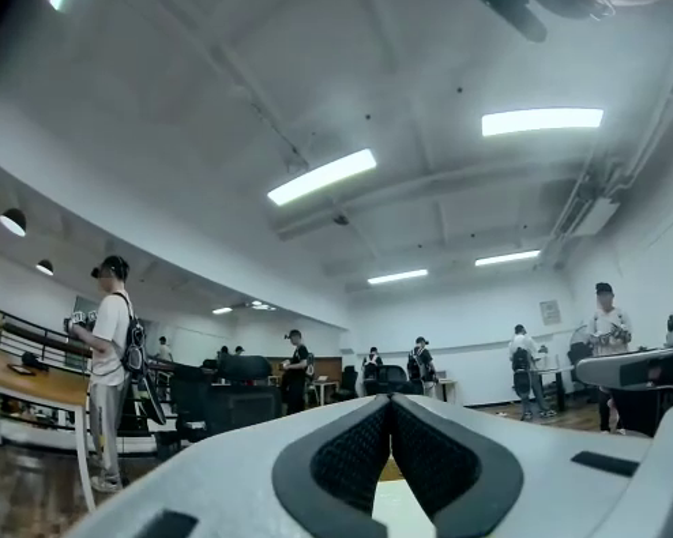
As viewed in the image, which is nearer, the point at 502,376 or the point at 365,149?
the point at 365,149

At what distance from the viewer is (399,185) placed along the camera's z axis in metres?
2.653

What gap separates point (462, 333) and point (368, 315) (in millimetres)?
2394

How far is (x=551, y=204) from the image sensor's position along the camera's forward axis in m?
2.268

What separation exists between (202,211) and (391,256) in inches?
136.26

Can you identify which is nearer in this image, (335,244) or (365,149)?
(365,149)

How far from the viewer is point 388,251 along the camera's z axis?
417.3 cm

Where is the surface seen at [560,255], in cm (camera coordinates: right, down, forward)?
(497.1, -47.6, 299.2)

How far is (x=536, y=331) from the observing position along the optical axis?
297.2 centimetres

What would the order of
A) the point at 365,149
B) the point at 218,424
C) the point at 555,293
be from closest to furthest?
the point at 218,424 < the point at 365,149 < the point at 555,293

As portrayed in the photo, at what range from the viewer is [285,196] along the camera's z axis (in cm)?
221.5

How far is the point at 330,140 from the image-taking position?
244.3 centimetres

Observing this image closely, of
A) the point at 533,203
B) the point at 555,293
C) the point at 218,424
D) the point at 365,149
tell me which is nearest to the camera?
the point at 218,424

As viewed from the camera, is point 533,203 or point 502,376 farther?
point 502,376

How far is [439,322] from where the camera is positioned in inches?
166.58

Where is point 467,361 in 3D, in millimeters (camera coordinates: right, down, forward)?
(2814, 2022, 3607)

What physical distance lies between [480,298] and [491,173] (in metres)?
2.912

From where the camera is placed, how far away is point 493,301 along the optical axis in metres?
3.712

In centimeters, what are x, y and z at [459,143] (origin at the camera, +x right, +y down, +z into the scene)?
(145.5, -163.8, 211.1)

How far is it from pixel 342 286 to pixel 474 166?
13.395ft

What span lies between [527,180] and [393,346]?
4292mm

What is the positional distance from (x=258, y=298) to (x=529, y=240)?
499.9 cm

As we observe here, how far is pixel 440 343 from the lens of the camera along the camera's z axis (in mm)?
4036
